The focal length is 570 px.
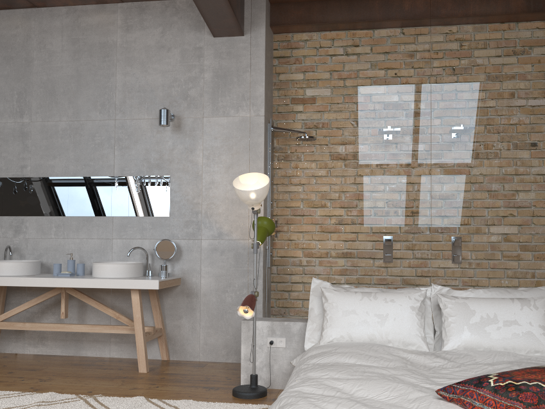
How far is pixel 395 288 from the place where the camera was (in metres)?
4.29

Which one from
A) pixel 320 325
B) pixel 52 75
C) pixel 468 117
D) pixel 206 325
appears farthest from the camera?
pixel 52 75

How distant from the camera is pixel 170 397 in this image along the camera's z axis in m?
3.96

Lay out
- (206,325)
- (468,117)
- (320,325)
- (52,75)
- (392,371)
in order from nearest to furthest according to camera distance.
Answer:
(392,371), (320,325), (468,117), (206,325), (52,75)

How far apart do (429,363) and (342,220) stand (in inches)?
55.8

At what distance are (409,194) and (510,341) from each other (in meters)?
1.31

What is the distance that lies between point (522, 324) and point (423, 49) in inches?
84.6

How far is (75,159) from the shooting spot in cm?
550

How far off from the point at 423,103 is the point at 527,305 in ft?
5.46

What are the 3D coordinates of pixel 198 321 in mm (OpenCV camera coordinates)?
(-679, 1069, 5188)

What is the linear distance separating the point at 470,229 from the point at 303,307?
1.39 metres

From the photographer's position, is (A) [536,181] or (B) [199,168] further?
(B) [199,168]

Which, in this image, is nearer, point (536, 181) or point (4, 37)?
point (536, 181)

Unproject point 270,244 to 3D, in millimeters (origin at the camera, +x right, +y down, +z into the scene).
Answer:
(-15, 311, 4477)

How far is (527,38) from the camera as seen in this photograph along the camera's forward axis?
4244 millimetres

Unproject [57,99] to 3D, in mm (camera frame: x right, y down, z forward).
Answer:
(-2083, -1010, 5574)

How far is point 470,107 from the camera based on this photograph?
4284 millimetres

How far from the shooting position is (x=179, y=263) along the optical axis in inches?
207

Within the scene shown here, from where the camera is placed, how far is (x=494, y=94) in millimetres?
4257

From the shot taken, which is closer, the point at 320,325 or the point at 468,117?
the point at 320,325

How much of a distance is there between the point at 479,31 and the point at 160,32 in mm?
2875

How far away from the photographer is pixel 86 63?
555 centimetres

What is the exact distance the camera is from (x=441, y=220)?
426cm
